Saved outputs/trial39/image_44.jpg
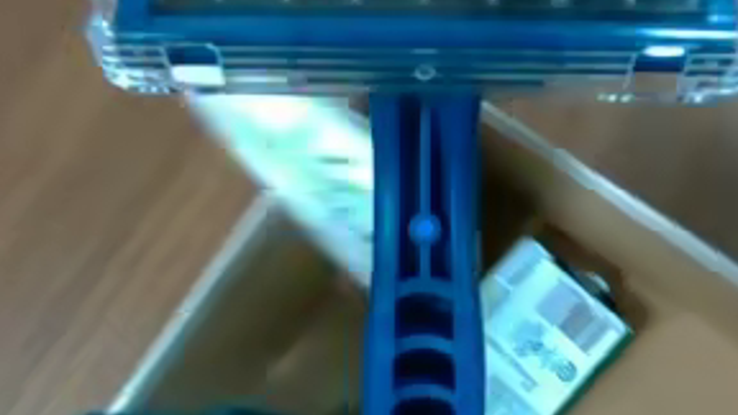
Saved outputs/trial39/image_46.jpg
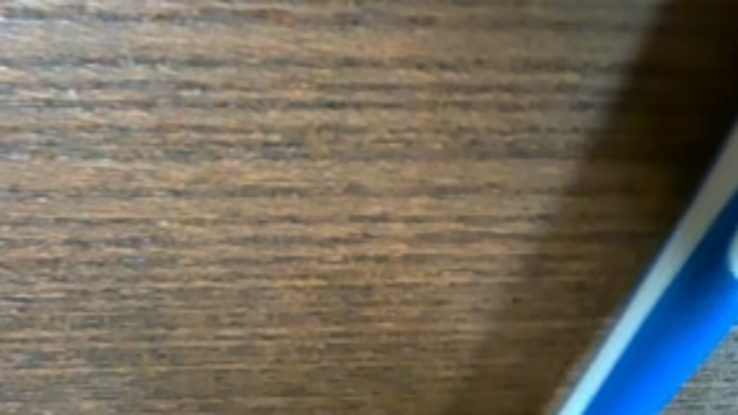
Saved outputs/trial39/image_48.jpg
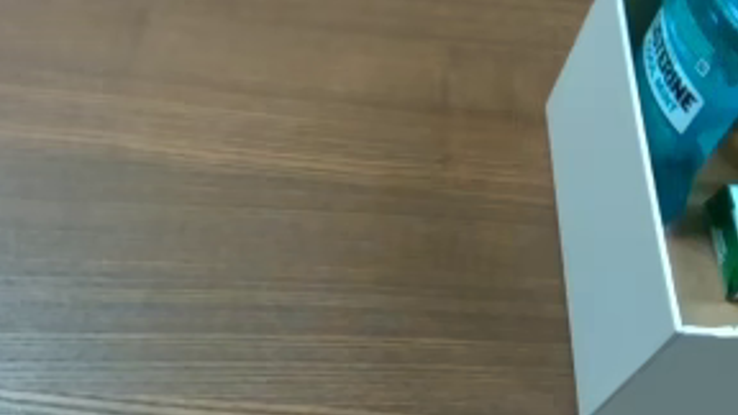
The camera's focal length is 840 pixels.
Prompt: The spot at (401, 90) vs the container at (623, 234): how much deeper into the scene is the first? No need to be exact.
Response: Estimated 129mm.

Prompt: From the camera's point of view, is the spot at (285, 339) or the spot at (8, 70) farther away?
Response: the spot at (8, 70)

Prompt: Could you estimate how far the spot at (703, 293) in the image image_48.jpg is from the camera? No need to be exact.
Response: I'd say 399mm.

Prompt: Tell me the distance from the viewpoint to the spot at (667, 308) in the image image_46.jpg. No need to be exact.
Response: 69mm or so.

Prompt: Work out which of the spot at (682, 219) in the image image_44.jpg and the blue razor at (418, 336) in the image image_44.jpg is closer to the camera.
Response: The blue razor at (418, 336) in the image image_44.jpg sits closer.

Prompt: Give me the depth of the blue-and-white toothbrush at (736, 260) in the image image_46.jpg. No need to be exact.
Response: The depth is 64mm.

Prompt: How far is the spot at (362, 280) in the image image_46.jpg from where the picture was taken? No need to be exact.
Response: Roughly 77mm from the viewpoint.

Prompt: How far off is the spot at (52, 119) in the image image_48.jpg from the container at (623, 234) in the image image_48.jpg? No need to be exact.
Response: Roughly 272mm in a straight line.

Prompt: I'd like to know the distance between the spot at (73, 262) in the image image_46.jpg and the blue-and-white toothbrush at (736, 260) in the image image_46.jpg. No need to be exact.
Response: That's roughly 57mm.

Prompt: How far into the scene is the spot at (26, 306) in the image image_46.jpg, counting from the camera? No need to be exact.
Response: That's 78mm.

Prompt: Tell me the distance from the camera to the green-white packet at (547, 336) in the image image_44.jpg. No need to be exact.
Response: Its depth is about 304mm.

